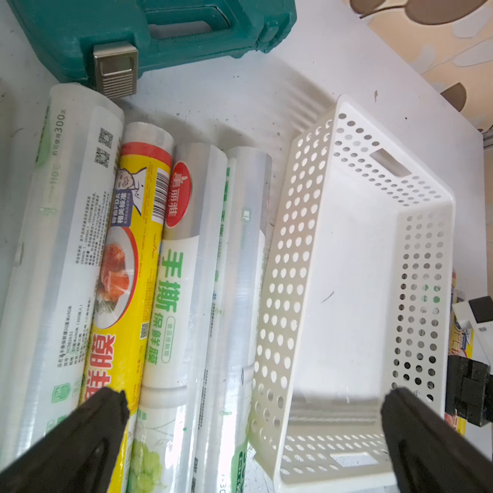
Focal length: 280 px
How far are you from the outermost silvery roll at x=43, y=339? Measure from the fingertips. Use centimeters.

14.3 centimeters

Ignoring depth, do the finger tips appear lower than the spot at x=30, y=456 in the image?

no

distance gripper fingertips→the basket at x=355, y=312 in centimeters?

31.8 centimeters

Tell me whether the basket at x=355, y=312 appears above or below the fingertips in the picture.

above

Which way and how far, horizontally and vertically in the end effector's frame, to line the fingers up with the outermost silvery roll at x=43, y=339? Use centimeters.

12.6 centimeters left, then 3.3 centimeters down

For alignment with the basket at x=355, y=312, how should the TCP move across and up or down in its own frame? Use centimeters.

13.9 centimeters right, then 16.1 centimeters down

